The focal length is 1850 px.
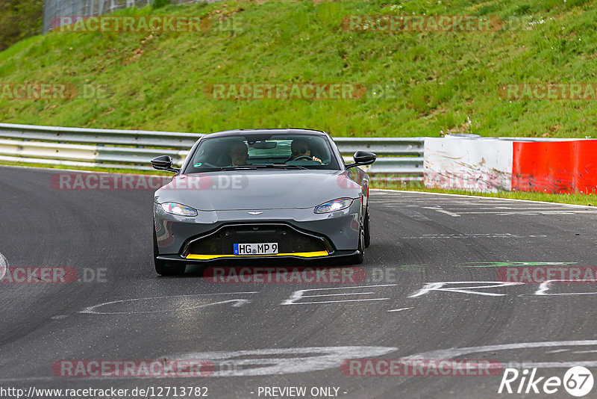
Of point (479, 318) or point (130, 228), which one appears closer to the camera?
point (479, 318)

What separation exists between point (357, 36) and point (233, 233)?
55093mm

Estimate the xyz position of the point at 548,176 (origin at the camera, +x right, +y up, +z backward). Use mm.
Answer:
(4354, 396, -32125)

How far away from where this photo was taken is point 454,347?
11.0 metres

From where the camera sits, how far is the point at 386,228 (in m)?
24.0

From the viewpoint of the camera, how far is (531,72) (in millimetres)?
56500

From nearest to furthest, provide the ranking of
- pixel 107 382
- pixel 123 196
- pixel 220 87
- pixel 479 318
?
1. pixel 107 382
2. pixel 479 318
3. pixel 123 196
4. pixel 220 87

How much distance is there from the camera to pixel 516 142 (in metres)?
32.5

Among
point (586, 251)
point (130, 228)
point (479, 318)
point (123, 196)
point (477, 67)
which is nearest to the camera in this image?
point (479, 318)

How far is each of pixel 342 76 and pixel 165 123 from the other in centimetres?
673

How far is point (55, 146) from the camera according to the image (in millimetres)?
50906

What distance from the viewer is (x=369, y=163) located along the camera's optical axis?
66.3 ft

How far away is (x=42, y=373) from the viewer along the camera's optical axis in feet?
33.9

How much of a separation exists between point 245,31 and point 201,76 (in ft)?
19.9

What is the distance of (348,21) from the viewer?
7362cm

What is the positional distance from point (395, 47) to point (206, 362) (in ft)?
188

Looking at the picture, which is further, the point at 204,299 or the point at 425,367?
the point at 204,299

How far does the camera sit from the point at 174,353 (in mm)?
11125

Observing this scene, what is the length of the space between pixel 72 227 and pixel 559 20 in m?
38.8

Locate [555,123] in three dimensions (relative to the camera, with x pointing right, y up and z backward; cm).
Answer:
(684, 201, -4912)

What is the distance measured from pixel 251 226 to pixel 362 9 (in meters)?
59.4

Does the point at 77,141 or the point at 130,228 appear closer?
the point at 130,228

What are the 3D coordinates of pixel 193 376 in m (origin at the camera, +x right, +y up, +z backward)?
(-0.57, -0.96, -9.97)
